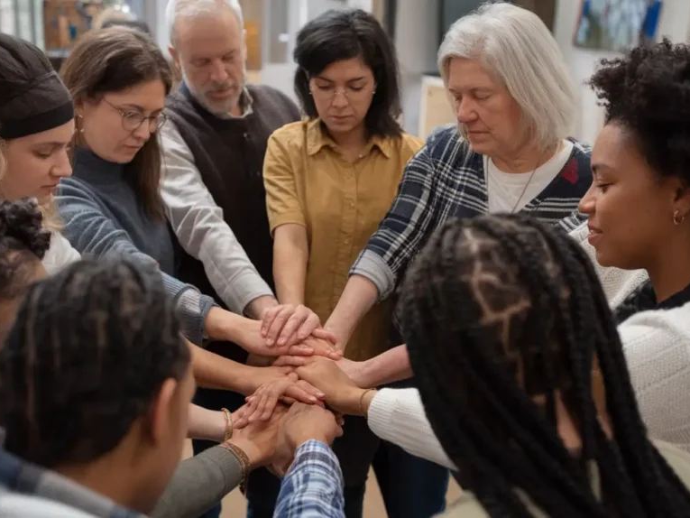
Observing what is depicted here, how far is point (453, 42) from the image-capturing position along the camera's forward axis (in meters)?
1.76

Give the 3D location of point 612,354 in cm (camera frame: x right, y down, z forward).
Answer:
(32, 12, 95)

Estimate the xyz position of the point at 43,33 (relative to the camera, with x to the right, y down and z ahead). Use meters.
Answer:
(-1.76, -1.32, 4.49)

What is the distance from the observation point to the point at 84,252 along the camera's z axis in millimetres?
1649

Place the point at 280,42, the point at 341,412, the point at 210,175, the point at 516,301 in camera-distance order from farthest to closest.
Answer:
the point at 280,42, the point at 210,175, the point at 341,412, the point at 516,301

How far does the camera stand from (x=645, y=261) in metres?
1.33

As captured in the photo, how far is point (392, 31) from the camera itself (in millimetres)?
4355

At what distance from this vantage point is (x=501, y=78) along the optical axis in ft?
5.64

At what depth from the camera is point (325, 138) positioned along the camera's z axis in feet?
6.57

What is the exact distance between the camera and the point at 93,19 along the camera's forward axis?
451 centimetres

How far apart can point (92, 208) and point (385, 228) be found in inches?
27.3

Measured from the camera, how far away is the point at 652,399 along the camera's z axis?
111cm

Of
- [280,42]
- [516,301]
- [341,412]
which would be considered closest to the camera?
[516,301]

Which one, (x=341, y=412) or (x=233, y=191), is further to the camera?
(x=233, y=191)

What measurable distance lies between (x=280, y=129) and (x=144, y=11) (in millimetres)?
3582

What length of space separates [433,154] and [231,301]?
0.62 meters

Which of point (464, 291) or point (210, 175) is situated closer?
point (464, 291)

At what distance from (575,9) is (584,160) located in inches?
78.3

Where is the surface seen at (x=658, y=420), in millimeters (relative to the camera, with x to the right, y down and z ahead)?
(445, 230, 1120)

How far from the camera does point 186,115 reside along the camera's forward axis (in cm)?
202

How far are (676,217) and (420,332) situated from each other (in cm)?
59

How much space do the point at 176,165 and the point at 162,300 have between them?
117 cm

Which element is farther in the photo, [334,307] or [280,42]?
[280,42]
